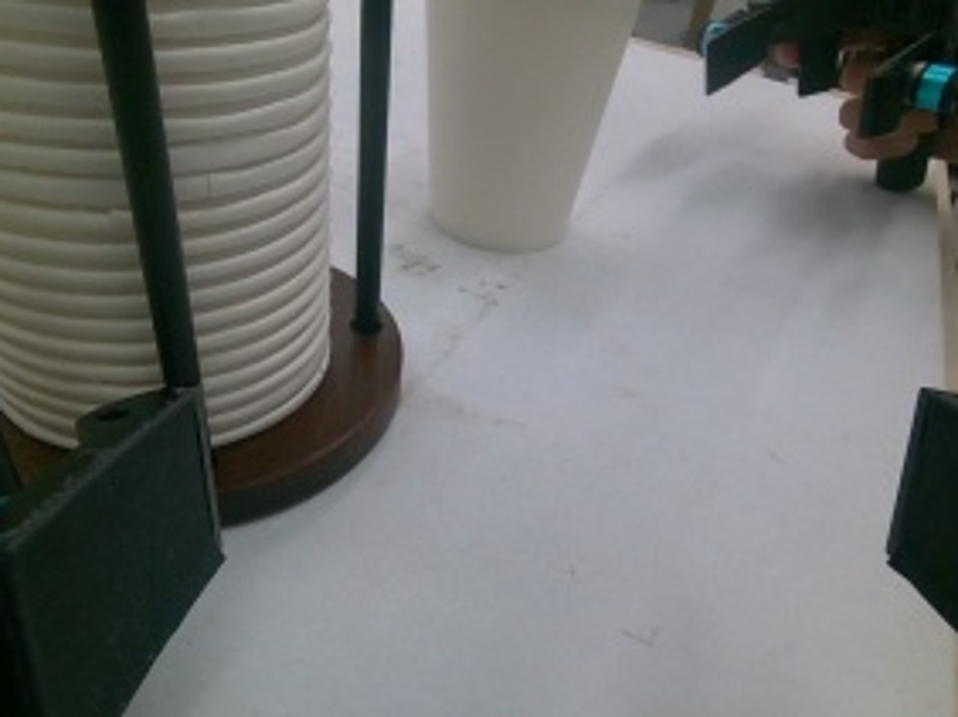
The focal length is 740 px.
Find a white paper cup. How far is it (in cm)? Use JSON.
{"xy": [524, 56], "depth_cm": 22.2}
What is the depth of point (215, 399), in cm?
14.8
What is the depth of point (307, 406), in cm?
17.1
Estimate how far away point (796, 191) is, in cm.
36.5
